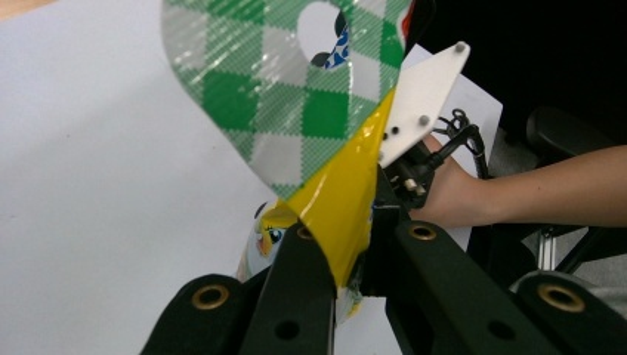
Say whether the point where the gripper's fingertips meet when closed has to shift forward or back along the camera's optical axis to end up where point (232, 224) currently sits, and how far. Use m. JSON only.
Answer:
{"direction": "forward", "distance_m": 0.167}

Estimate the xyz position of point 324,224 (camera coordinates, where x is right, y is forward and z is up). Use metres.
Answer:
(0.002, 0.066, -0.010)

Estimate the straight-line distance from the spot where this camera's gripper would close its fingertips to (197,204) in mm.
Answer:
199

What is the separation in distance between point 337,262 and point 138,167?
0.849 feet

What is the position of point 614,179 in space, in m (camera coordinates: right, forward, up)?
(0.273, 0.289, -0.002)

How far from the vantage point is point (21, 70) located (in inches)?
11.07

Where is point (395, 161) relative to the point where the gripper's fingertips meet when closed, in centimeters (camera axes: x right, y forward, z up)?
(4.1, 8.6, 1.2)

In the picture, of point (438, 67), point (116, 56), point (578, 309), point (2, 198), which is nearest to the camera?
point (578, 309)

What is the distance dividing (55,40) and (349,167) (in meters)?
0.37

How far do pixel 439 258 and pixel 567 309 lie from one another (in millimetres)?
22

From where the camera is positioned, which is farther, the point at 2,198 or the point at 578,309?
the point at 2,198

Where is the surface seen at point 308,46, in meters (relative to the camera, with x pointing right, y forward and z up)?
(-0.007, 0.428, 0.175)

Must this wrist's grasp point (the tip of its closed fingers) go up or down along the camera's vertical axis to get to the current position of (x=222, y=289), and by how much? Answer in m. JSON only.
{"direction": "down", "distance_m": 0.019}

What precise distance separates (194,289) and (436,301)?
4.4 centimetres

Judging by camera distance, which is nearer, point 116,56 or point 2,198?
point 2,198

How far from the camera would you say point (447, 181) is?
270 millimetres

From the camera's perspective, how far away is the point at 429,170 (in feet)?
0.65

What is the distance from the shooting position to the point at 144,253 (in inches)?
9.58

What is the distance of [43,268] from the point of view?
218mm

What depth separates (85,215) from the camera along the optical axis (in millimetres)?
243

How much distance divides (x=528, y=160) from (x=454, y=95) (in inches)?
45.60

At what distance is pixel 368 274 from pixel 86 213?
0.25 meters

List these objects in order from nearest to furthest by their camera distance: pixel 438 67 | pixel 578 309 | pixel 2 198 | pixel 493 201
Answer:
pixel 578 309
pixel 438 67
pixel 2 198
pixel 493 201

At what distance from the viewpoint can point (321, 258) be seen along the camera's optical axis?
6.9cm

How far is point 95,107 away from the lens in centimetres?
28.8

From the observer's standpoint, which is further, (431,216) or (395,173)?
(431,216)

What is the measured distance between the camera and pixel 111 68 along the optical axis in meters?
0.31
